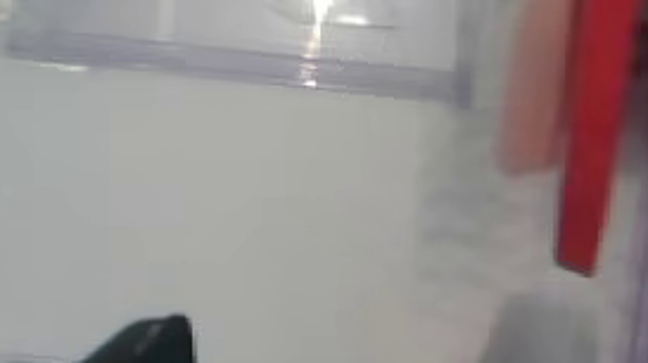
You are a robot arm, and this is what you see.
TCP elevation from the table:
153 mm
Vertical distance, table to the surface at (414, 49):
0 mm
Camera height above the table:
265 mm
